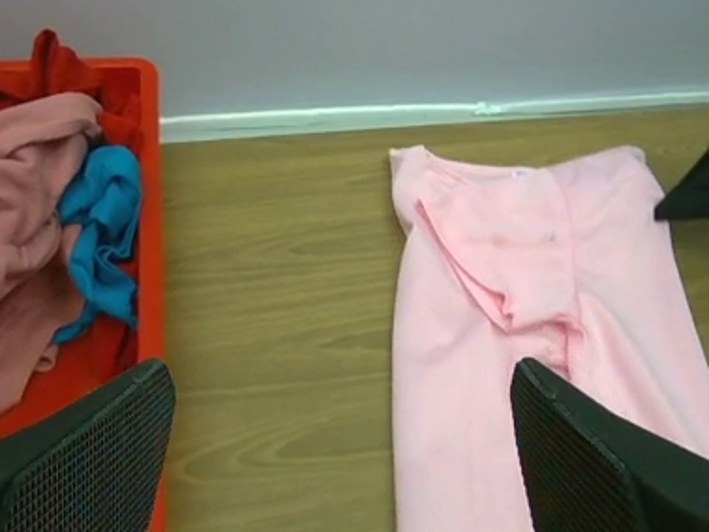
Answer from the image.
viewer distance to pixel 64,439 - 101 mm.
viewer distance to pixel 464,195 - 617 mm.
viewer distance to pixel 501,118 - 720 mm.
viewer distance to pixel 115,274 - 473 mm.
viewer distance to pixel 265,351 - 516 mm.
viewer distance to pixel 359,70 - 680 mm.
